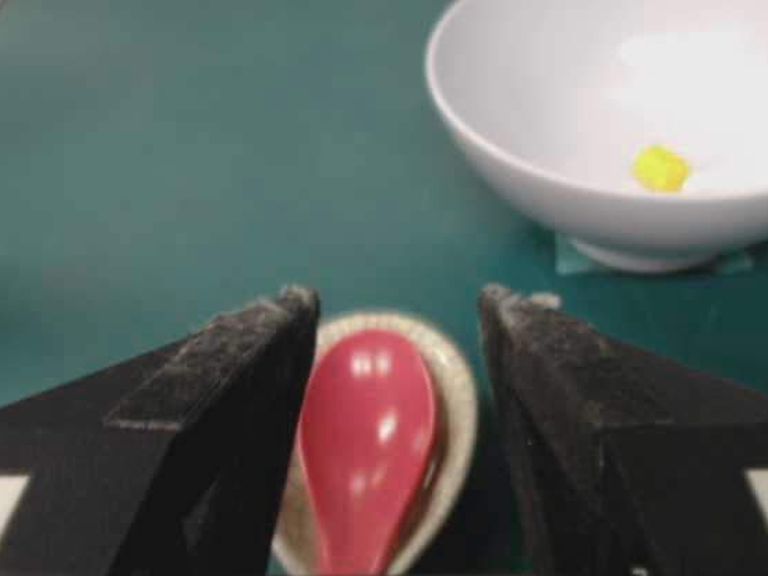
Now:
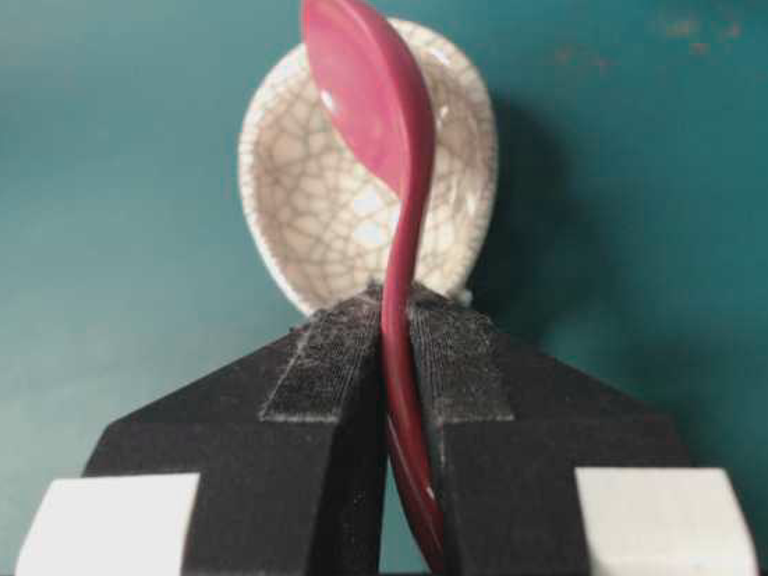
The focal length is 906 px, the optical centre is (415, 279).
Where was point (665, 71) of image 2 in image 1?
hidden
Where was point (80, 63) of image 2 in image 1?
[136, 298]
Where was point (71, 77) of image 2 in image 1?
[125, 308]
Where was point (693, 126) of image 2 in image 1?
hidden
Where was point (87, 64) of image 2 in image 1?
[142, 301]
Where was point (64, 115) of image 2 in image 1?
[109, 337]
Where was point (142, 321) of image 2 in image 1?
hidden
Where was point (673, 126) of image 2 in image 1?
hidden
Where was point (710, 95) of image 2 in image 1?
hidden
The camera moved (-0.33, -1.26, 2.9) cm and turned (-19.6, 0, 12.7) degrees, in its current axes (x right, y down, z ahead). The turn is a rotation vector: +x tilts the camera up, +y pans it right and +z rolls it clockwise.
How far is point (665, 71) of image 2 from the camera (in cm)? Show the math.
Match in image 1: hidden, so can't triangulate
Depth ≈ 23.2 cm
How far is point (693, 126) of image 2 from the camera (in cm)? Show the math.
Match in image 1: hidden, so can't triangulate
Depth ≈ 22.4 cm
